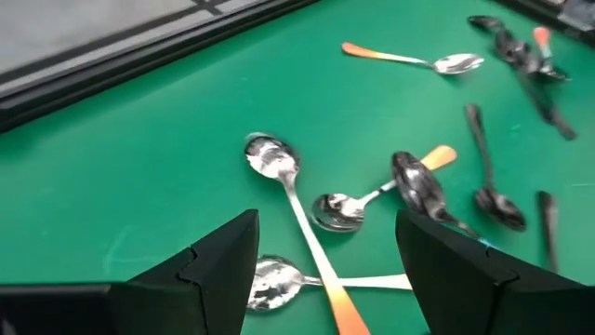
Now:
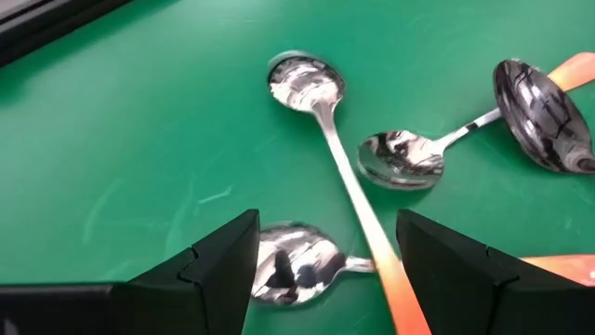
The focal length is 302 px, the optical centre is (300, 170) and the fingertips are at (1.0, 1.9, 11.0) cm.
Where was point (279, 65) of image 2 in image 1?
[251, 142]
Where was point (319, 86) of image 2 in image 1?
[281, 160]
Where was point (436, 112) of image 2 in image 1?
[357, 180]
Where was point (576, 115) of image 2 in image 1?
[436, 187]
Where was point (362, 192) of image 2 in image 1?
[313, 234]
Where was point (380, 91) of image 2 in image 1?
[322, 165]
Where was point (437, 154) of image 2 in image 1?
[360, 208]
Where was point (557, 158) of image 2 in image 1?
[427, 212]
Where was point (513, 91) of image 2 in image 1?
[402, 171]
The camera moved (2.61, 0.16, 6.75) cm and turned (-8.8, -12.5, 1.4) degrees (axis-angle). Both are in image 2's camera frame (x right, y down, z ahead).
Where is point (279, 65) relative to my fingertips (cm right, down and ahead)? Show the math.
In image 1: (251, 142)
Lens distortion: small
With the camera's turn undone = (251, 142) rotated by (8.8, 12.5, -1.4) degrees = (316, 95)
Shift in x = 316 - 279 = 37 px
Pixels from centre = 316 - 300 = 16 px
Depth = (focal length * move right - pixels from centre * move ahead) / shift = (302 * 2.61 - 16 * 6.75) / 37 = (788.22 - 108) / 37 = 680.22 / 37 = 18.4 cm
Right of the camera = (x - centre x) * depth / focal length = (279 - 300) * 18.4 / 302 = -1.3 cm
Down from the camera = (y - centre y) * depth / focal length = (65 - 170) * 18.4 / 302 = -6.4 cm
Offset = (right, down, depth) - fingertips = (-1.3, -6.4, 18.4) - (1.0, 1.9, 11.0) = (-2.3, -8.3, 7.4) cm
Would closing now pinch that exact spot? no
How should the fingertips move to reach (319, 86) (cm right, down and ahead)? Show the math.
In image 1: (281, 160)
Lens distortion: small
With the camera's turn undone = (281, 160) rotated by (8.8, 12.5, -1.4) degrees = (347, 112)
Shift in x = 347 - 319 = 28 px
Pixels from centre = 347 - 300 = 47 px
Depth = (focal length * move right - pixels from centre * move ahead) / shift = (302 * 2.61 - 47 * 6.75) / 28 = (788.22 - 317.25) / 28 = 470.97 / 28 = 16.8 cm
Right of the camera = (x - centre x) * depth / focal length = (319 - 300) * 16.8 / 302 = 1.1 cm
Down from the camera = (y - centre y) * depth / focal length = (86 - 170) * 16.8 / 302 = -4.7 cm
Offset = (right, down, depth) - fingertips = (1.1, -4.7, 16.8) - (1.0, 1.9, 11.0) = (0.1, -6.6, 5.8) cm
Would closing now pinch that exact spot? no
